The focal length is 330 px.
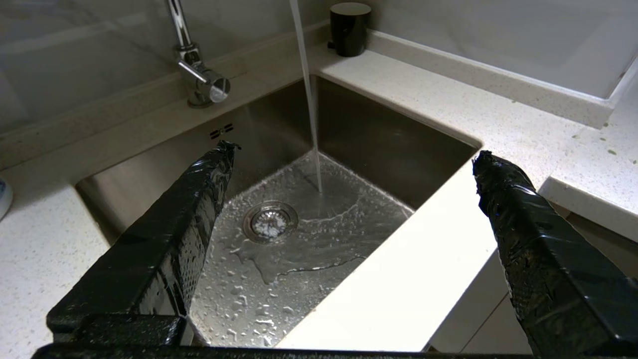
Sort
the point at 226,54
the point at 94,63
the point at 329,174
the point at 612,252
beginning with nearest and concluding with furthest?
1. the point at 612,252
2. the point at 94,63
3. the point at 226,54
4. the point at 329,174

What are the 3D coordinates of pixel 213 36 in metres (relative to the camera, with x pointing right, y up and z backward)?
(-0.209, 0.296, -0.635)

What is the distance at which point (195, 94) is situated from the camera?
58.4 centimetres

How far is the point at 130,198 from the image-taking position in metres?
0.56

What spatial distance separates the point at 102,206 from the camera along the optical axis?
0.52 m

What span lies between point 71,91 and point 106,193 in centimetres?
17.1

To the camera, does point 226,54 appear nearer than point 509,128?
No

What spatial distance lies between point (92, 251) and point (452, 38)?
0.70 meters

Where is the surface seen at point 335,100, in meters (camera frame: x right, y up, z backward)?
(0.034, 0.190, -0.720)

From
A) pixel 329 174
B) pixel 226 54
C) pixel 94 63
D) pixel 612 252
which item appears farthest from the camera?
pixel 329 174

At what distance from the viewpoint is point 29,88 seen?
482 millimetres

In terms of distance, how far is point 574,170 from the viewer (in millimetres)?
471

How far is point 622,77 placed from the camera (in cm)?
50.0

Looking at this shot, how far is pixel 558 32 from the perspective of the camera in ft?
1.72

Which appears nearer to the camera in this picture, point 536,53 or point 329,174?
point 536,53

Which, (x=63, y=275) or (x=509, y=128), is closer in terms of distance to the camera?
(x=63, y=275)

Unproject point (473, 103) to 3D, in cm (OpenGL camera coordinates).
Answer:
(28.4, 15.6, -60.6)

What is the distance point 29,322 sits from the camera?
12.91 inches

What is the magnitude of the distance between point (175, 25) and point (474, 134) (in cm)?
51.2

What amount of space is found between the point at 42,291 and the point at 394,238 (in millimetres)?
392

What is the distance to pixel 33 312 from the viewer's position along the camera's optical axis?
0.34m

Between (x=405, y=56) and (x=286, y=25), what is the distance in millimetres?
278

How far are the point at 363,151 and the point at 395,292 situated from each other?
433 mm
